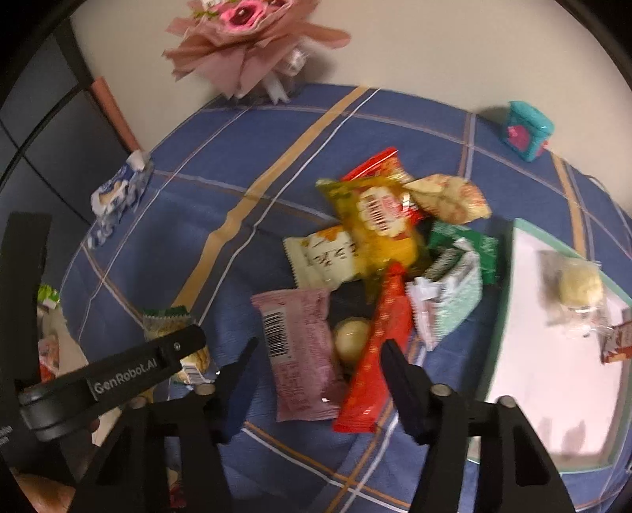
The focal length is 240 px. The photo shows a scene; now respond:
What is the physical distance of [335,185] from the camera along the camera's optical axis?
0.614ft

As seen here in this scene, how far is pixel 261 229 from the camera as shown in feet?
0.823

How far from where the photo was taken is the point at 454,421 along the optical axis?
56 millimetres

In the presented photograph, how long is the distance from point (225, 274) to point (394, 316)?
16.7cm

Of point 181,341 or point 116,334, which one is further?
point 116,334

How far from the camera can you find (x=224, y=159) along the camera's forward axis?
0.328 metres

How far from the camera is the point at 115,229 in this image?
0.313 metres

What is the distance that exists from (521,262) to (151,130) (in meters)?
0.947

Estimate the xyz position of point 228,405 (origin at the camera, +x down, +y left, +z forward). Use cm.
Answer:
(4.3, 3.1, 6.9)

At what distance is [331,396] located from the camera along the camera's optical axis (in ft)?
0.486

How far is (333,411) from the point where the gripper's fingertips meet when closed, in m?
0.057

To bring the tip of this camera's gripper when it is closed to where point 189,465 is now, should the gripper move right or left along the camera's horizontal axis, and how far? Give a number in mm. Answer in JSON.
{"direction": "left", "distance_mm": 34}

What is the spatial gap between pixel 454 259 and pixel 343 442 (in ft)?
0.531

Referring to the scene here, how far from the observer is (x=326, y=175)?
0.900 ft

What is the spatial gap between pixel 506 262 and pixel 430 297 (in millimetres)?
115

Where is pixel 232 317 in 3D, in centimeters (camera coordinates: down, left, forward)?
(3.6, 8.1, 21.2)

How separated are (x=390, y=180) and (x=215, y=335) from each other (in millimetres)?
205

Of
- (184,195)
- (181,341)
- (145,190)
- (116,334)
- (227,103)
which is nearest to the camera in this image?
(181,341)

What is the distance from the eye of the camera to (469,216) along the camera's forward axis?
0.530ft

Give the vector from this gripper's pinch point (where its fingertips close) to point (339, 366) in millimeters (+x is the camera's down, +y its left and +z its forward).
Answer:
(26, -12, 34)

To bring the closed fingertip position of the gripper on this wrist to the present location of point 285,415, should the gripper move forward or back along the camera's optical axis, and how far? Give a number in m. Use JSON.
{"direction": "forward", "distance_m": 0.034}

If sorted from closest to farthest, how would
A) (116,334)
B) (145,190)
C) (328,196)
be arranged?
(328,196)
(116,334)
(145,190)

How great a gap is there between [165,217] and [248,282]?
0.631ft

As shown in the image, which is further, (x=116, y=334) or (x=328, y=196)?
(x=116, y=334)

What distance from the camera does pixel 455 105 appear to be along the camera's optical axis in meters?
0.334

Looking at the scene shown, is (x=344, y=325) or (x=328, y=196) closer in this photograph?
(x=344, y=325)

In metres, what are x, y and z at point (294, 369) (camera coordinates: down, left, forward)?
(0.062, 0.017, 0.156)
